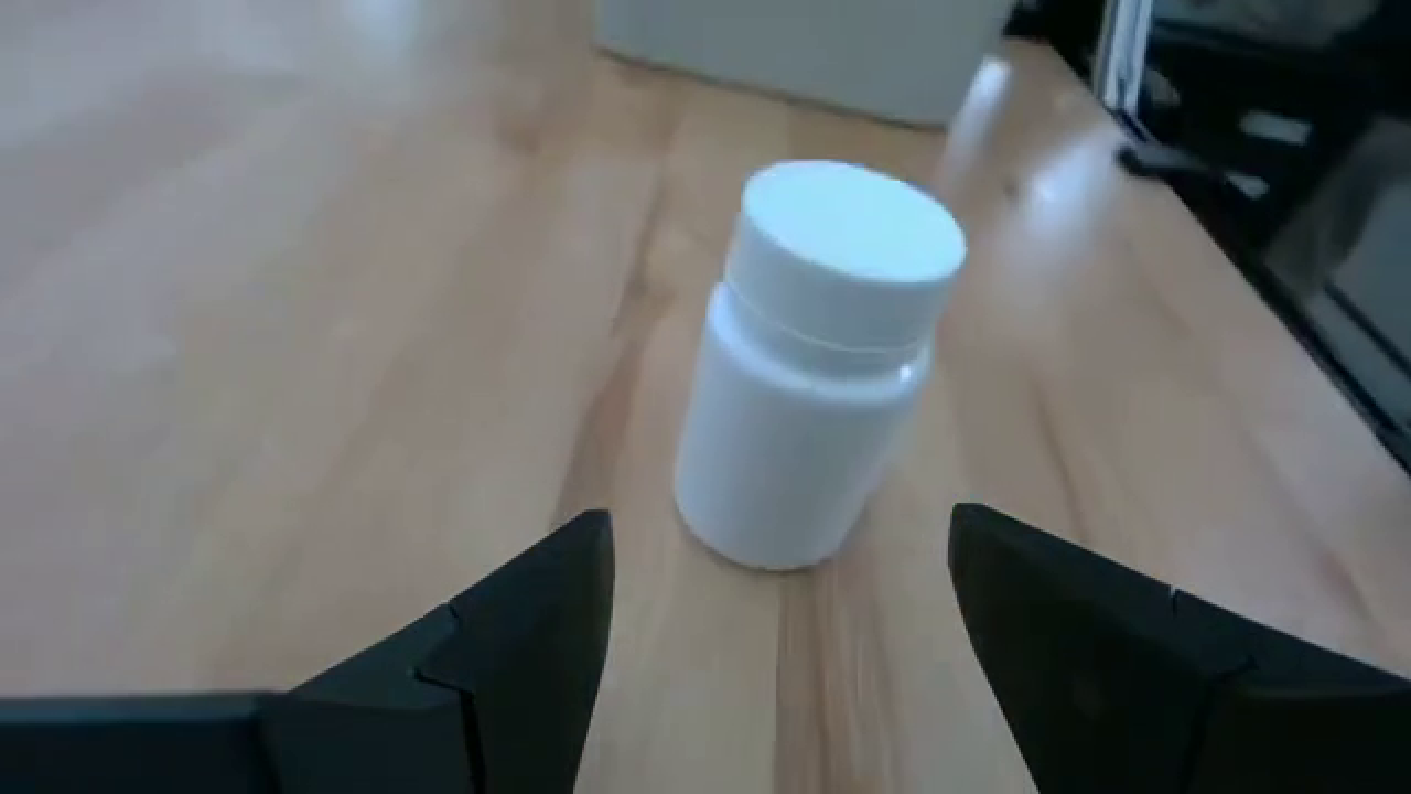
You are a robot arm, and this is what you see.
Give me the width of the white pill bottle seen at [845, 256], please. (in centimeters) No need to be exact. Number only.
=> 4
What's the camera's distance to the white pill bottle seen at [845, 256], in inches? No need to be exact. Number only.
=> 4
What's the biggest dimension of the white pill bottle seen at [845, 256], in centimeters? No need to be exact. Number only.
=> 8
